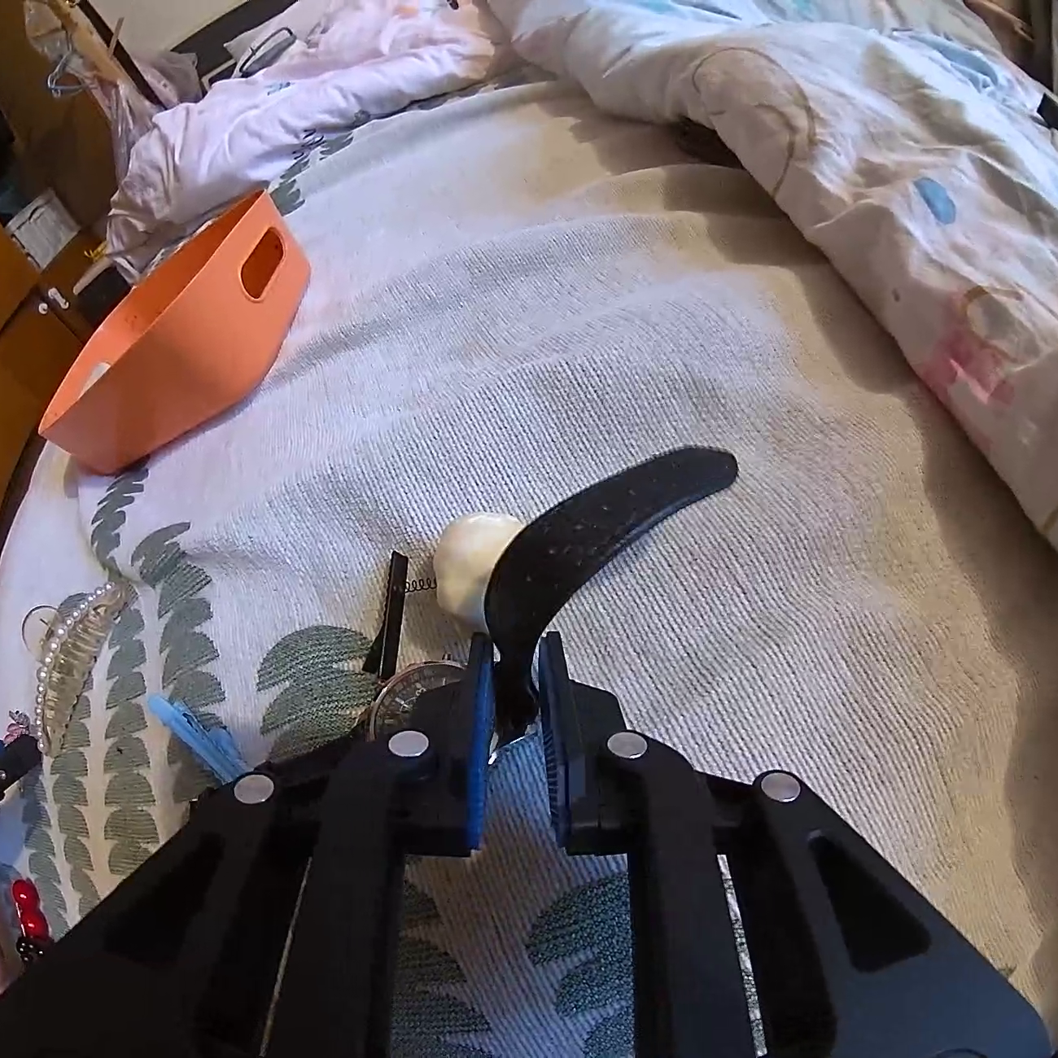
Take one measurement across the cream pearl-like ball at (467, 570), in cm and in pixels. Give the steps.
Actual size ≈ 2.8 cm
Edge pixels: (452, 617), (487, 512)
Size in the image = sqrt((487 - 452)^2 + (617 - 512)^2) = 111 px
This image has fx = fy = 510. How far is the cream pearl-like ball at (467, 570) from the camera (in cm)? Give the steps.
Depth = focal length * actual size / size in the image = 510 * 2.8 / 111 = 12.9 cm
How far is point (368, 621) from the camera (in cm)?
14.7
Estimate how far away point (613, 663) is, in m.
0.12
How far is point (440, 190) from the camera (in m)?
0.30
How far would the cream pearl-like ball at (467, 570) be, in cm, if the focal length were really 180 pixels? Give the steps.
Depth = focal length * actual size / size in the image = 180 * 2.8 / 111 = 4.5 cm
